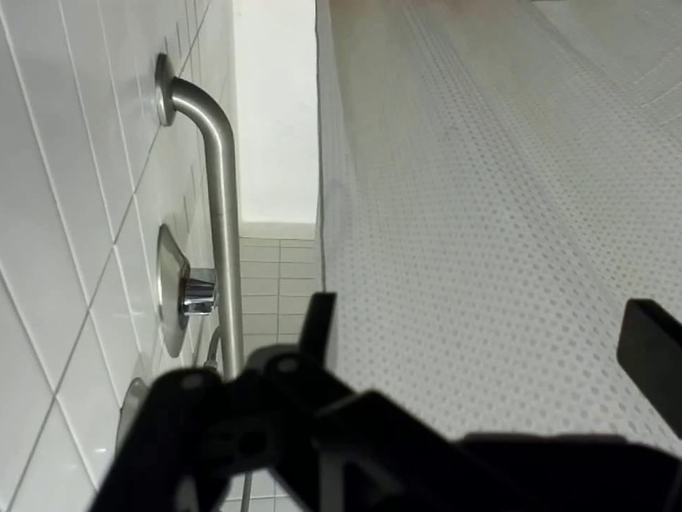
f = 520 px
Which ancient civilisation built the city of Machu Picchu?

Machu Picchu was built by the Inca civilisation in the fifteenth century.

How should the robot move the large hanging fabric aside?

It should grip the fabric gently near its edge and slide it sideways without pulling down.

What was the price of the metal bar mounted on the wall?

The photo cannot tell.

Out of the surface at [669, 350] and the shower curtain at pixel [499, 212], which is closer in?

the surface at [669, 350]

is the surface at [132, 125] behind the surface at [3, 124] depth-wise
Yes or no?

yes

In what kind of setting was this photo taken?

It appears to have been taken in a tiled shower area.

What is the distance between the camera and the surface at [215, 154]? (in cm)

68.3 cm

